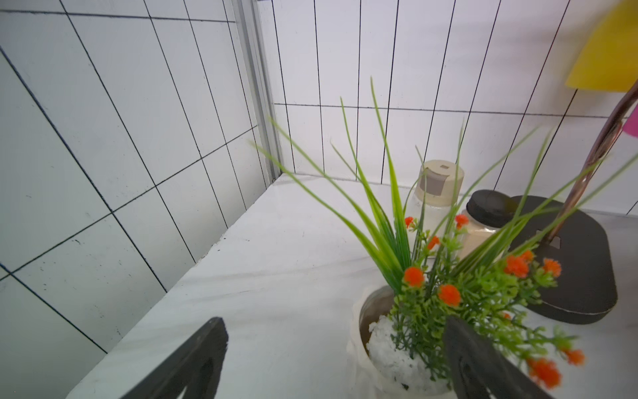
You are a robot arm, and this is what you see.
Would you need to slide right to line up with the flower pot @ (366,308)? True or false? true
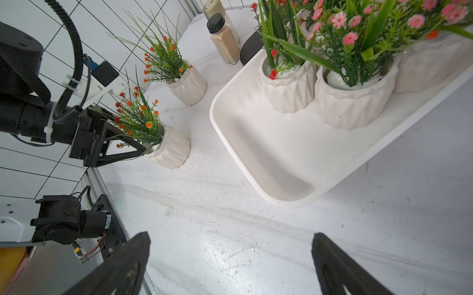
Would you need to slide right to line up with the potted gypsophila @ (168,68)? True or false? false
